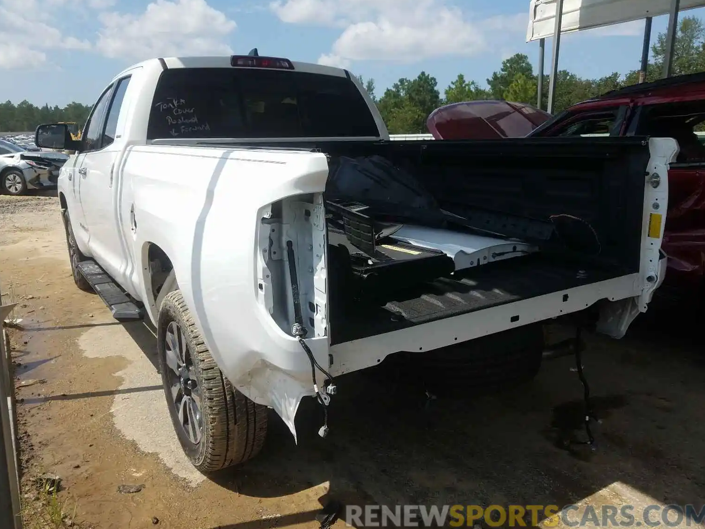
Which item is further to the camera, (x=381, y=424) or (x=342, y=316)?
(x=381, y=424)

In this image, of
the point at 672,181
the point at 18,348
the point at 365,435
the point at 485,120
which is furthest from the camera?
the point at 485,120

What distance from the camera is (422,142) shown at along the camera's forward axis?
4.21 meters

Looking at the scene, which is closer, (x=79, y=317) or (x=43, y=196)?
(x=79, y=317)

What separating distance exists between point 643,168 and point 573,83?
5571 cm

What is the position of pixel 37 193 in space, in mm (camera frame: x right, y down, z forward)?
(-8617, -1946, 16317)

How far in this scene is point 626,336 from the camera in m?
4.97

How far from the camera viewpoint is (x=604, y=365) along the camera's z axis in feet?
14.3

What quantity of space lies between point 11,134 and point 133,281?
3019cm

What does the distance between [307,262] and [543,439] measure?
201 centimetres

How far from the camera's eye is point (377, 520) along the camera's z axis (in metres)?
2.70

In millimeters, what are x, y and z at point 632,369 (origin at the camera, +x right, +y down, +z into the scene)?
(2029, 759, 4292)

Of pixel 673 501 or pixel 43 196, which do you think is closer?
pixel 673 501

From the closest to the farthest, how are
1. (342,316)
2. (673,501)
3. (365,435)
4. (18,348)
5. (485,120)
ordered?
(342,316), (673,501), (365,435), (18,348), (485,120)

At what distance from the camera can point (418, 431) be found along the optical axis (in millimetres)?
3438

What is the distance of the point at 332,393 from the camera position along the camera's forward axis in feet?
7.07

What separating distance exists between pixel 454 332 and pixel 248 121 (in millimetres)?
2529

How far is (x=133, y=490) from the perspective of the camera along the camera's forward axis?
9.69 ft

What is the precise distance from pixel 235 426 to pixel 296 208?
1.14 m

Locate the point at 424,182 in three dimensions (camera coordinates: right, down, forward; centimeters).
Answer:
(52, -60, 430)

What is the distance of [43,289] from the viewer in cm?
669

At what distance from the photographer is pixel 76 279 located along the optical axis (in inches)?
254

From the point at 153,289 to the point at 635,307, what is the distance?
265 cm
